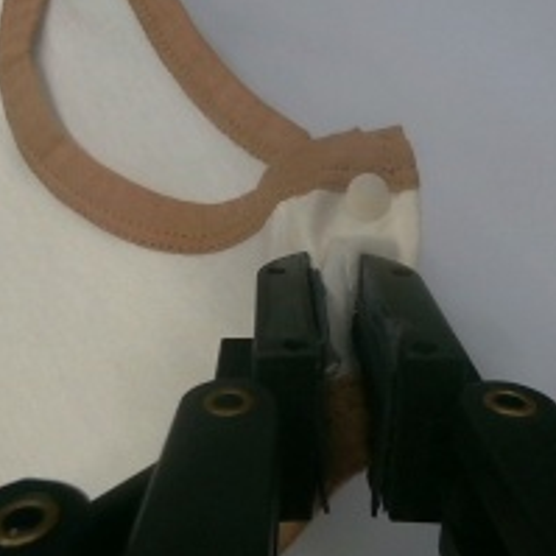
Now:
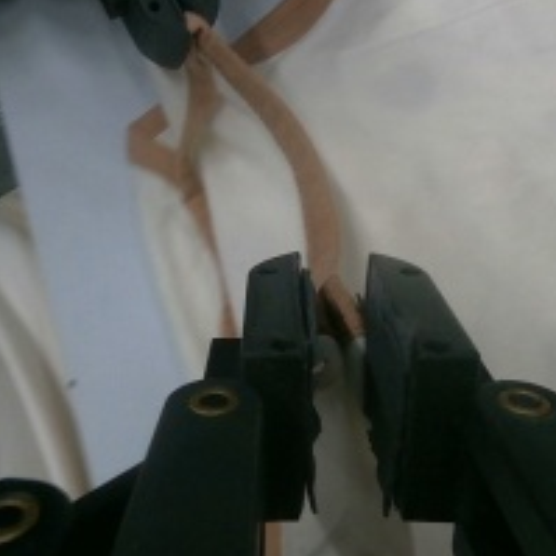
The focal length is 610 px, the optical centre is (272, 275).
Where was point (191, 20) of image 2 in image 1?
moved
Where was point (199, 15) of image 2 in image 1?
moved
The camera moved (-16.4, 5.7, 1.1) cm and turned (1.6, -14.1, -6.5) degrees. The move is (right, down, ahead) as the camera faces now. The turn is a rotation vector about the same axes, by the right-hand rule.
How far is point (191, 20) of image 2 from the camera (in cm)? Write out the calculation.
Same point in image 1: it moved, so can't triangulate
Depth ≈ 16.3 cm
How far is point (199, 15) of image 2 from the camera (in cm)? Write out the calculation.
Same point in image 1: it moved, so can't triangulate
Depth ≈ 16.4 cm
